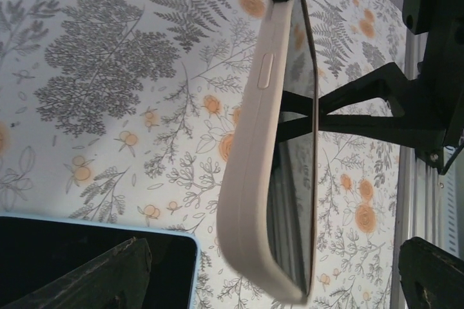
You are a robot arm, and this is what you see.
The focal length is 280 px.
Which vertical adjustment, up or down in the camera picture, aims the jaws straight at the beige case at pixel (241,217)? Up
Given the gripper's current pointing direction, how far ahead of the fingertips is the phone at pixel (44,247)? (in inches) 2.8 inches
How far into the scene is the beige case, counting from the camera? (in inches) 2.5 inches
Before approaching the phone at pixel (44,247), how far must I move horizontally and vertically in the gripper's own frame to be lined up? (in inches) 6.2 inches to the left, 2.7 inches down
